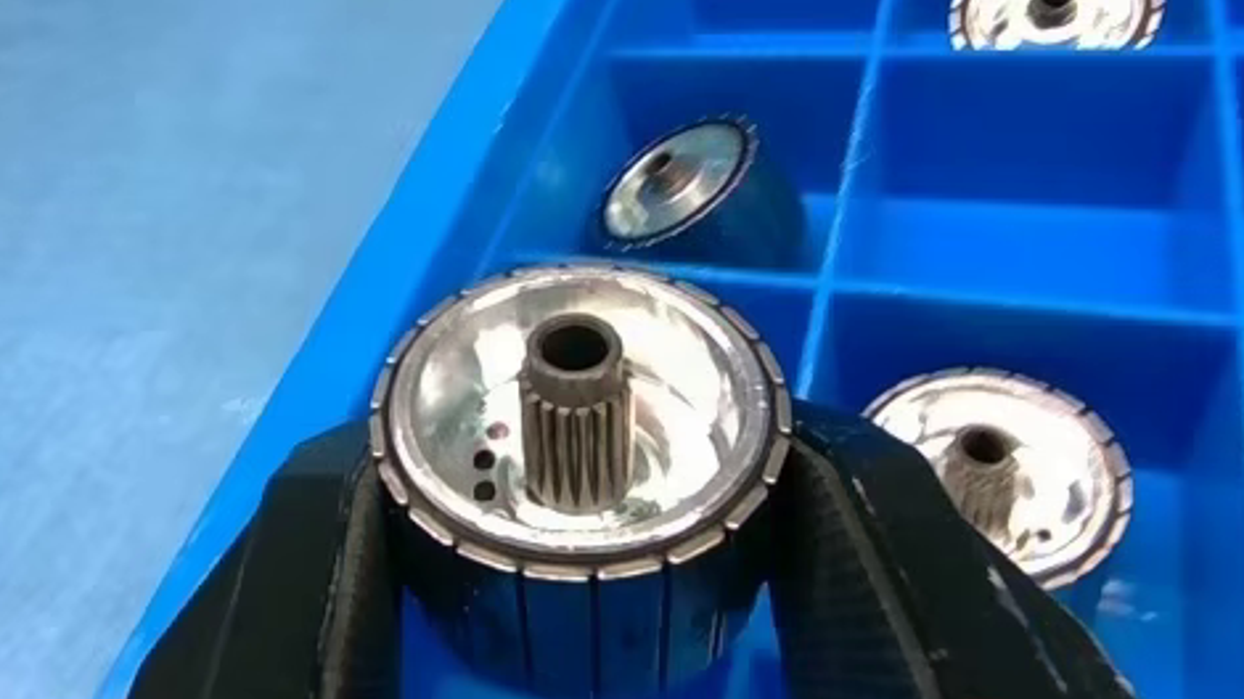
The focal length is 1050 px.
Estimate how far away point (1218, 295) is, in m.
0.150
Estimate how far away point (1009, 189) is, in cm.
20.1
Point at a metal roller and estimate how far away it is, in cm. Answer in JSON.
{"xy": [580, 435], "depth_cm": 8.6}
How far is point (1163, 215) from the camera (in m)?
0.190
